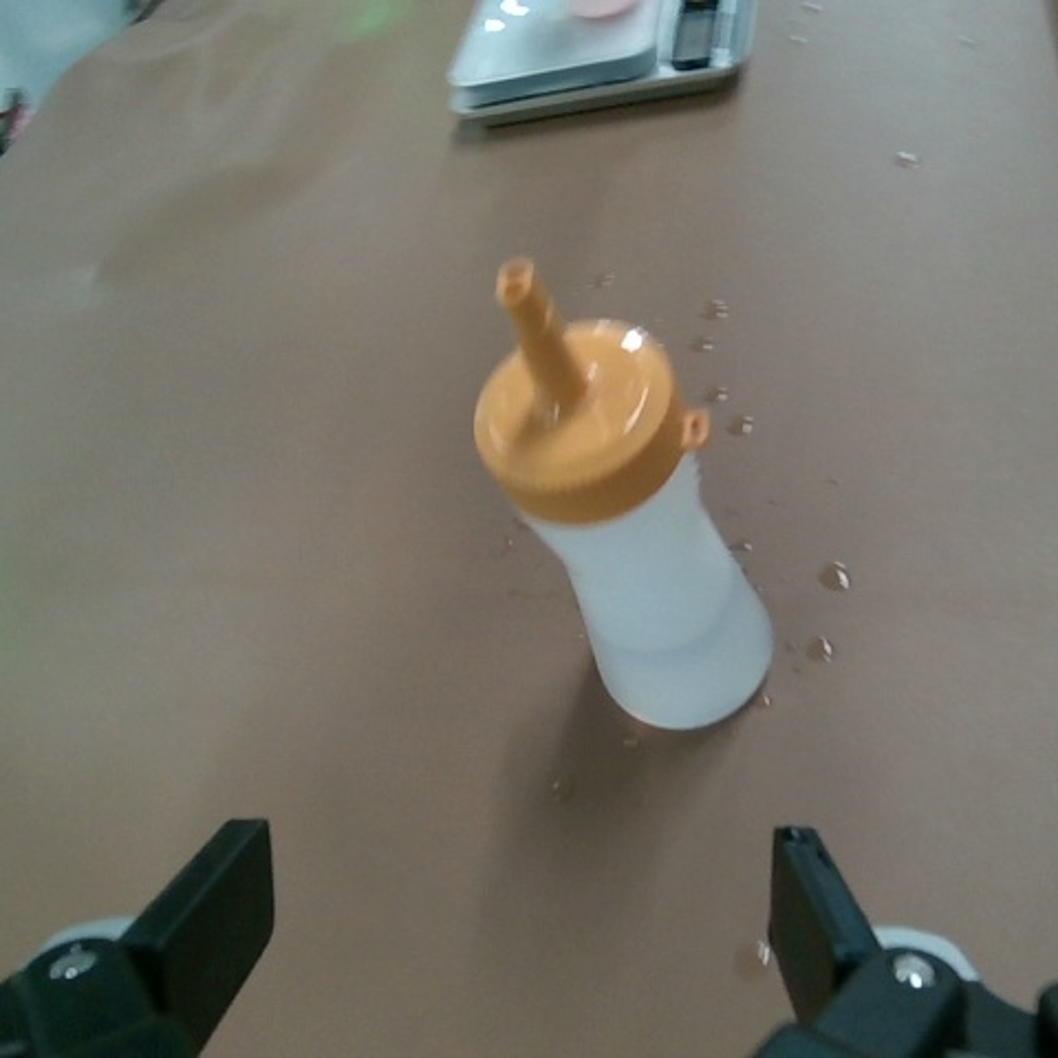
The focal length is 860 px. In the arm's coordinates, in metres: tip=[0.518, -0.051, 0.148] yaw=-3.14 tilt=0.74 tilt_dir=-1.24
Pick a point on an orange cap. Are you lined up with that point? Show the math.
Orange cap: at (583, 428)
Where the gripper would land if lowered straight down: (680, 943)
Gap right in the image ≈ 0.013 m (measured in the arm's xy plane; from this camera angle, the point appears left of the landing spot)
Gap up in the image ≈ 0.097 m
Image right, in the arm's axes = (cos(yaw), sin(yaw)) = (cos(-3.14), sin(-3.14)) = (-1.000, -0.002)
Image up, in the arm's axes = (-sin(yaw), cos(yaw)) = (0.002, -1.000)
Move = gap right × image right + gap up × image up = 0.013 × (-1.000, -0.002) + 0.097 × (0.002, -1.000) = (-0.013, -0.097) m
New position = tip + move = (0.518, -0.051) + (-0.013, -0.097) = (0.505, -0.148) m
Distance to move = √((-0.013)² + (-0.097)²) = 0.098 m
Lined up (within 0.02 m)? 0.098 ≥ 0.02, so no
